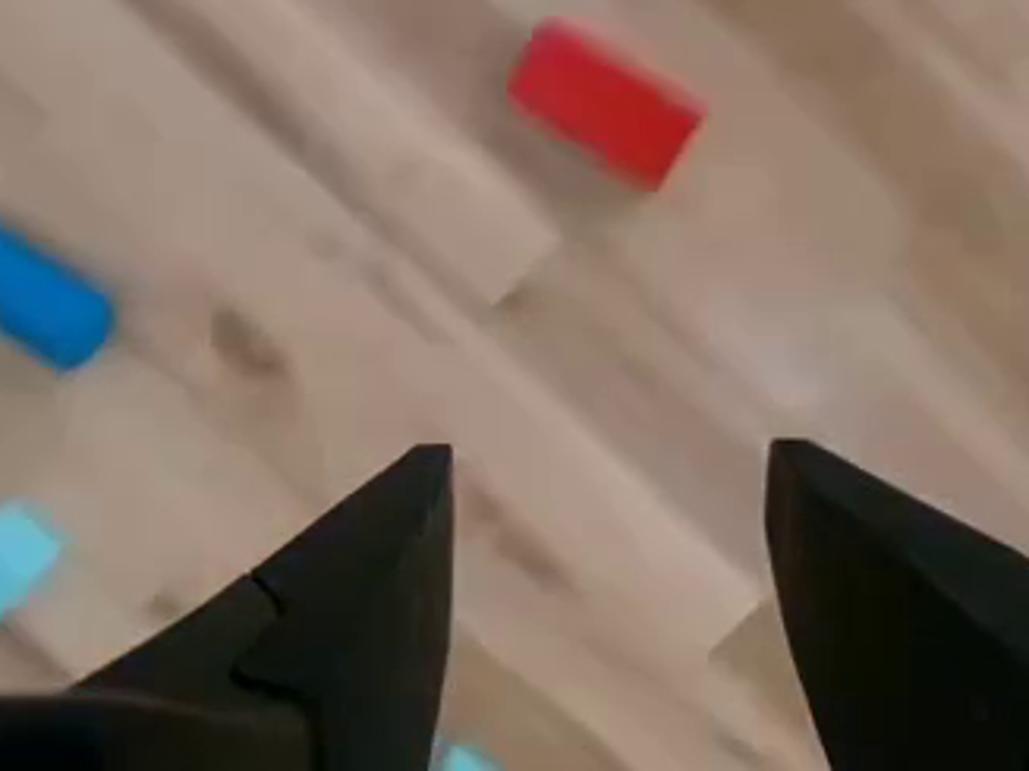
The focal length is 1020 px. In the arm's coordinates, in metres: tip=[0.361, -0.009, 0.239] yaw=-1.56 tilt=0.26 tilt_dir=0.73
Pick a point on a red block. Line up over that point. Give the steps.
Red block: at (602, 102)
Spot straight below the gripper: (686, 247)
Offset right in the image ≈ -0.028 m
Offset up in the image ≈ 0.048 m
Image right, in the arm's axes = (cos(yaw), sin(yaw)) = (cos(-1.56), sin(-1.56)) = (0.011, -1.000)
Image up, in the arm's axes = (-sin(yaw), cos(yaw)) = (1.000, 0.011)
Move = offset right * image right + offset up * image up = -0.028 * (0.011, -1.000) + 0.048 * (1.000, 0.011) = (0.048, 0.029) m
Target = tip + move = (0.361, -0.009) + (0.048, 0.029) = (0.409, 0.020) m
Length of the move = sqrt(0.048^2 + 0.029^2) = 0.056 m
Lined up before the move (within 0.02 m)? 0.056 >= 0.02, so no
